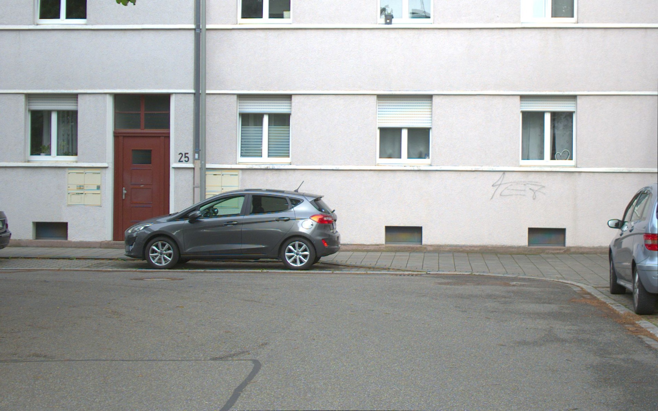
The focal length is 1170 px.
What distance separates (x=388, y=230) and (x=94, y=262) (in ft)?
20.7

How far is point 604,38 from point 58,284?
42.8 ft

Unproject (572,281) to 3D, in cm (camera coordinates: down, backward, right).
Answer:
(129, -1918, 401)

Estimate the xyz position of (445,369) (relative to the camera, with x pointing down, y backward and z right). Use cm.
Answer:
(140, -982, 99)

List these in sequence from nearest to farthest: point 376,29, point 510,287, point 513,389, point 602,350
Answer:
point 513,389
point 602,350
point 510,287
point 376,29

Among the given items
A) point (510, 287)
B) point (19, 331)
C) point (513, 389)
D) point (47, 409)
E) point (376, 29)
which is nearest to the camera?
point (47, 409)

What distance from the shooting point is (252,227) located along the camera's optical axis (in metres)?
21.3

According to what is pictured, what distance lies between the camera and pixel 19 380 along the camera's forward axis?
9166mm

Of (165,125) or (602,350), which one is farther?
(165,125)

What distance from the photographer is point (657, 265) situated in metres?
13.8

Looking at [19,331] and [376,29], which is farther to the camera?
[376,29]

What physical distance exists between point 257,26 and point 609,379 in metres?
17.1

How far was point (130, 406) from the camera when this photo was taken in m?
8.16

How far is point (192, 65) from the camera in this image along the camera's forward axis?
25.4 meters

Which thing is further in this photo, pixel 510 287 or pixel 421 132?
pixel 421 132

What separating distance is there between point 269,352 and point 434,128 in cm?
1525

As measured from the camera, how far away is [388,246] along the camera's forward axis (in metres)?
25.1

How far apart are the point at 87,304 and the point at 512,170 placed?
12472mm

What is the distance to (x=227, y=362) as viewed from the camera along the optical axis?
33.3 ft

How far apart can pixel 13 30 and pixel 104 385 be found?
60.3ft

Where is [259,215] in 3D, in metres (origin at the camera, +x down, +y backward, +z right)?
(0.25, -21.31, -1.22)

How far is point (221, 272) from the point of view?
67.5 feet

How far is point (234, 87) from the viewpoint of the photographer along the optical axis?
25.4 meters
